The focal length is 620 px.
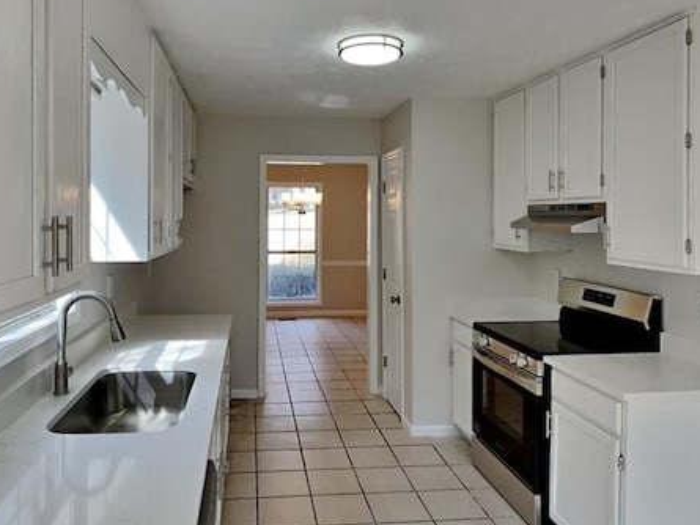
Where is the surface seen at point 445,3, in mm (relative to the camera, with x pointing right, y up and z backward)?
(380, 1033, -2495)

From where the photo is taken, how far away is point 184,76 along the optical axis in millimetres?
3615

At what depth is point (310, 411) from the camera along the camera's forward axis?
4915 millimetres

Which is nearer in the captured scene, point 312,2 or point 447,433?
point 312,2

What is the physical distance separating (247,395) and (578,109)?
11.0 feet

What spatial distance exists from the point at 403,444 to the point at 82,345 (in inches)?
92.5

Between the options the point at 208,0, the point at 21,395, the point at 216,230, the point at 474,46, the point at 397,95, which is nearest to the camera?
the point at 21,395

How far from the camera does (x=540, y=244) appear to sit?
395cm

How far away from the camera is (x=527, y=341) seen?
328 cm

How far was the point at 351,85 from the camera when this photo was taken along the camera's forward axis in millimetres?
3920

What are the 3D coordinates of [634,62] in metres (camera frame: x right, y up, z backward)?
(1.28, 0.91, -2.89)

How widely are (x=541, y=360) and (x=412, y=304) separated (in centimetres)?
146

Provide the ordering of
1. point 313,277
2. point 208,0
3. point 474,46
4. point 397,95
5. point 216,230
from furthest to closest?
1. point 313,277
2. point 216,230
3. point 397,95
4. point 474,46
5. point 208,0

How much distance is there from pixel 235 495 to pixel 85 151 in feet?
7.77

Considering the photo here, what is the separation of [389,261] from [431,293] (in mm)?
756

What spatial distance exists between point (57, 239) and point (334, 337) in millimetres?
7094

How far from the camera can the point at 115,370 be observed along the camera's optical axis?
2.57 meters

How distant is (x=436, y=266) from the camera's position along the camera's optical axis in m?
4.38

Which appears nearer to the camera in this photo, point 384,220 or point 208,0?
point 208,0

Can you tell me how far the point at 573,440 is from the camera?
2800mm

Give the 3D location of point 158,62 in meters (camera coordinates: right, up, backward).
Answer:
(-0.90, 0.94, -2.85)

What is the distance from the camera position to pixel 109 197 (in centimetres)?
256

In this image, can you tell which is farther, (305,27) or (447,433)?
(447,433)
